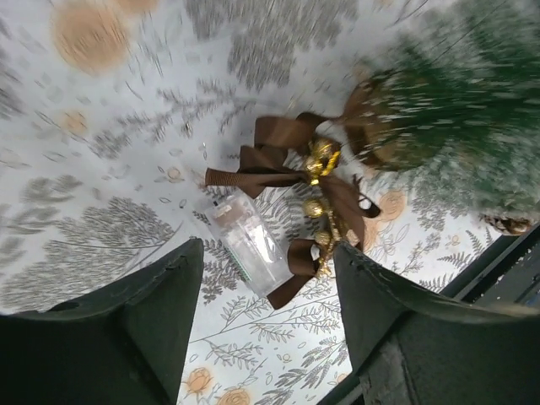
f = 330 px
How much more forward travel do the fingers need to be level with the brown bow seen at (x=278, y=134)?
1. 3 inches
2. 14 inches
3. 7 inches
1
